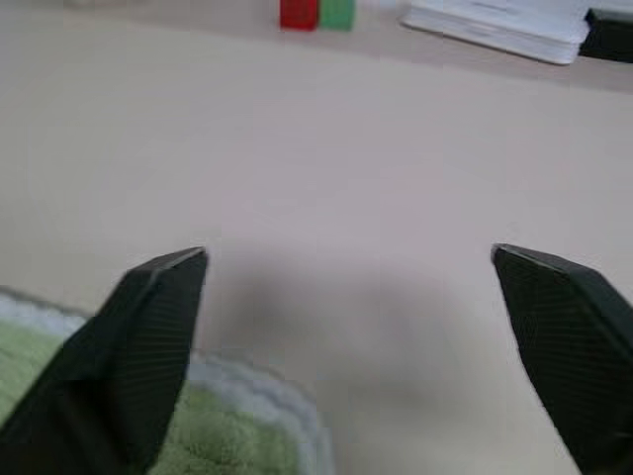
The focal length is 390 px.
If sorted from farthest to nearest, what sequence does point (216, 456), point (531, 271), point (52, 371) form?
point (216, 456) > point (531, 271) > point (52, 371)

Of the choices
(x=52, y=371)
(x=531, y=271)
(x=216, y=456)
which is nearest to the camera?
(x=52, y=371)

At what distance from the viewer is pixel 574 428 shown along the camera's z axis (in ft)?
0.222

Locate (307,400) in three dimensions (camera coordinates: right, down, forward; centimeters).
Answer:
(-0.2, 5.3, 12.6)

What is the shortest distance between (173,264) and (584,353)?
0.076m

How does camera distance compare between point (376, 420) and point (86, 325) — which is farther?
point (376, 420)

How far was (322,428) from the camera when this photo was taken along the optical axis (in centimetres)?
11.9

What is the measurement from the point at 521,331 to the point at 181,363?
73 mm

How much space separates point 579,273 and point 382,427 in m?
0.070

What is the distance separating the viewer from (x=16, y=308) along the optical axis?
0.143 metres

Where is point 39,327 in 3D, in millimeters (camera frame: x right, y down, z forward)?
(-98, 32, 138)

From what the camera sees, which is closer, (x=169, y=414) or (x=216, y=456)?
(x=169, y=414)

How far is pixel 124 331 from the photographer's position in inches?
2.38

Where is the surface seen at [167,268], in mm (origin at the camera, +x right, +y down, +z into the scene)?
(-28, 6, 75)

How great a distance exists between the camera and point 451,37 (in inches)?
16.91

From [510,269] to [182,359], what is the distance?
76 mm

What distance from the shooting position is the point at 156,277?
71mm

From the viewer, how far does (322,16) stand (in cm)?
41.8

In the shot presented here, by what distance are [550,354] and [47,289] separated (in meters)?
0.168

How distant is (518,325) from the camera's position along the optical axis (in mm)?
87

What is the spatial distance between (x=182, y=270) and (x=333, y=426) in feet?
0.234

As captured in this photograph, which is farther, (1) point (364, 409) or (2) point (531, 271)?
(1) point (364, 409)

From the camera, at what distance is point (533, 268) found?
81 millimetres
